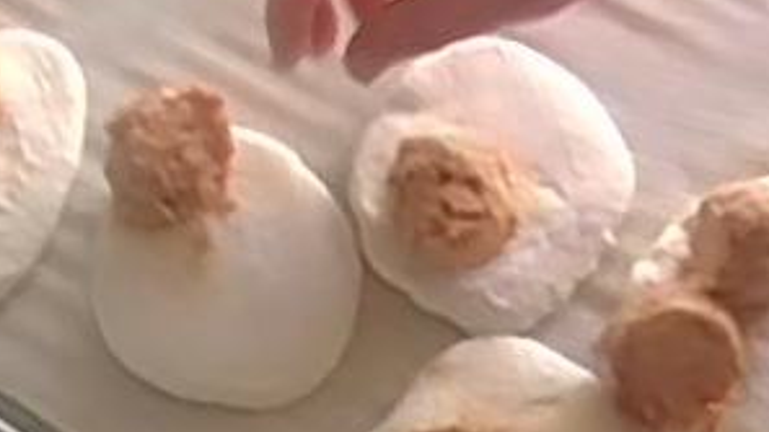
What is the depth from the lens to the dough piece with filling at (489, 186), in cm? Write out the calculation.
Edge pixels: (489, 37), (489, 335)
Real size across the view ≈ 9.8 cm
Apparent size = 335 − 37 = 298 px
Focal length ≈ 1600 px
Distance from the camera = focal length × real size ÷ apparent size = 1600 × 9.8 ÷ 298 = 52.6 cm
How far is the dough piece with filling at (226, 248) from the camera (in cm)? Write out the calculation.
Edge pixels: (204, 86), (204, 406)
Real size across the view ≈ 10.4 cm
Apparent size = 406 − 86 = 320 px
Distance from the camera = focal length × real size ÷ apparent size = 1600 × 10.4 ÷ 320 = 52.0 cm
